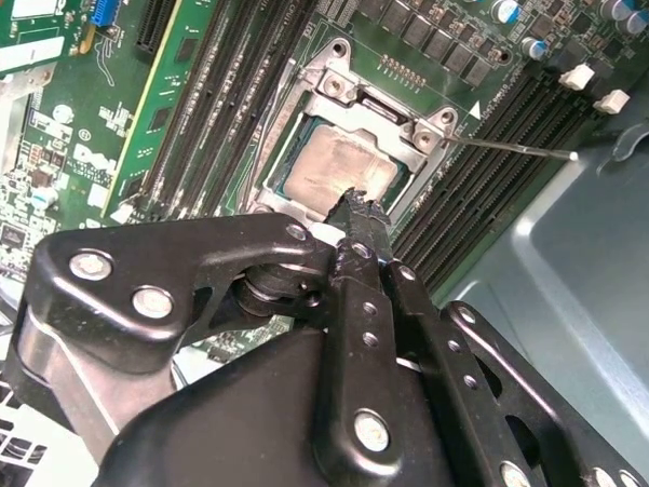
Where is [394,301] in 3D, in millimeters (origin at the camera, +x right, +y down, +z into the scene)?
(18, 15, 111)

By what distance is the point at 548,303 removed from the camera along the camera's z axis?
0.589 ft

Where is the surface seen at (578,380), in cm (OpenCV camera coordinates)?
(9.1, 4.9, 15.2)

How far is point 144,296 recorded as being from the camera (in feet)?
0.23

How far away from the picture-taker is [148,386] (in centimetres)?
6.6

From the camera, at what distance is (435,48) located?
170 millimetres

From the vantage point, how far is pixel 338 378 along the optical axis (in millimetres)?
69

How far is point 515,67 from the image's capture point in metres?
0.18

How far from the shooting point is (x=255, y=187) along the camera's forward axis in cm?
20.5

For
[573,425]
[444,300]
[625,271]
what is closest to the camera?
[573,425]

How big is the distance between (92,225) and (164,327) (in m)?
0.18

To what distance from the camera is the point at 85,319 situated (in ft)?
0.21

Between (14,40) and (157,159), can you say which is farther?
(157,159)

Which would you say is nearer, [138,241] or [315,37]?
[138,241]

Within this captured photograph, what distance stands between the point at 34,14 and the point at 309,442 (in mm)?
142

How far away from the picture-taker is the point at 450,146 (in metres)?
0.20

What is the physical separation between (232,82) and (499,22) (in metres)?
0.11

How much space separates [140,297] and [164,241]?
0.059 feet

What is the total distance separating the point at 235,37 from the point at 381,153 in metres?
0.08

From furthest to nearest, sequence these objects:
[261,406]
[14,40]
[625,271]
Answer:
1. [625,271]
2. [14,40]
3. [261,406]

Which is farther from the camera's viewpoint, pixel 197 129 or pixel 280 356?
pixel 197 129

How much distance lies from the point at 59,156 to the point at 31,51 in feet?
0.24

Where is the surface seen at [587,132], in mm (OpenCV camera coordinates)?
(120, -51, 194)
